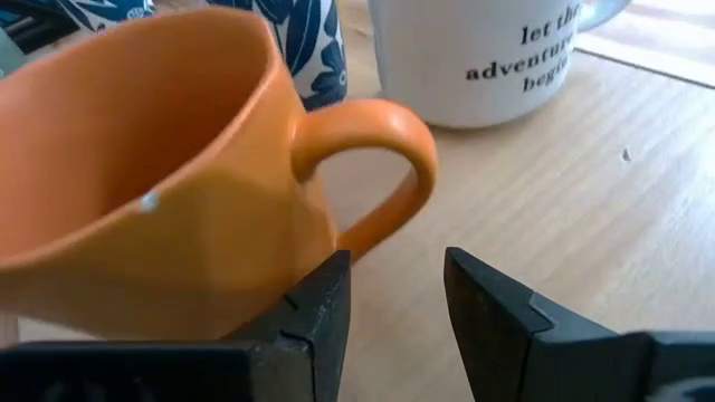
A time-of-flight sensor at the camera times light round trips. Which gives the shorter round trip: the blue-patterned mug at pixel column 304, row 20 or the handle at pixel column 353, row 124? Answer: The handle.
To push the white mug at pixel column 473, row 54 off the farther of the photo's left and right edges, which side of it do I poke, right or left? Answer: Right.
With image rows numbered from the top starting at zero, is the row number of the blue-patterned mug at pixel column 304, row 20 larger than that of the handle at pixel column 353, row 124? Answer: No.
Would pulling the white mug at pixel column 473, row 54 toward the blue-patterned mug at pixel column 304, row 20 mean dragging it to the right in the image? Answer: No.
In the camera image, if the gripper moves a little to the right, is it moving away from or toward the blue-patterned mug at pixel column 304, row 20? Answer: Away from.
